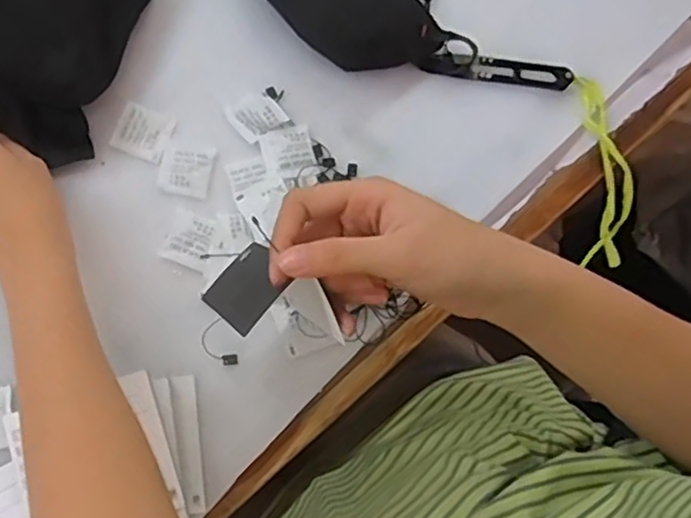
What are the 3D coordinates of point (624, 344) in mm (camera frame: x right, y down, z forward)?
(138, 44, 381)

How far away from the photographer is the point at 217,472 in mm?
441

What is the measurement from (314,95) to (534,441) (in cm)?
29.1

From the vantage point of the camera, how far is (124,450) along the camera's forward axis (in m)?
0.311

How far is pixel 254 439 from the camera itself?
0.454 metres

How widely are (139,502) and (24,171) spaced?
0.772 ft

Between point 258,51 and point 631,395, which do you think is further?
point 258,51

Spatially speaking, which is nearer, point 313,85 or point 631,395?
point 631,395

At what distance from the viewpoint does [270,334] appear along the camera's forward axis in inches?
18.50

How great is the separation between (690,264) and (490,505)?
74.4 cm

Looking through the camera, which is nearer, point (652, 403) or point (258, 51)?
point (652, 403)

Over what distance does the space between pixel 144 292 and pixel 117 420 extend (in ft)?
0.506

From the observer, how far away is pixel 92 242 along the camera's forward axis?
466 millimetres

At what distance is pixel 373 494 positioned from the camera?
43.9 cm

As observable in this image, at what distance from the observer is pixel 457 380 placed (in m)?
0.523

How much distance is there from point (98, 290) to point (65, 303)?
0.102 metres

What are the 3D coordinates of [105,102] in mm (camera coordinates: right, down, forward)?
(-191, -124, 500)

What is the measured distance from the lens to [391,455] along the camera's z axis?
47.4 cm

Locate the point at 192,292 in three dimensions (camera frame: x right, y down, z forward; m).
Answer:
(-0.112, 0.025, 0.468)

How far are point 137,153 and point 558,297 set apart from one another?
311mm

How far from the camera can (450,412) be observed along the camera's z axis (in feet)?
1.678
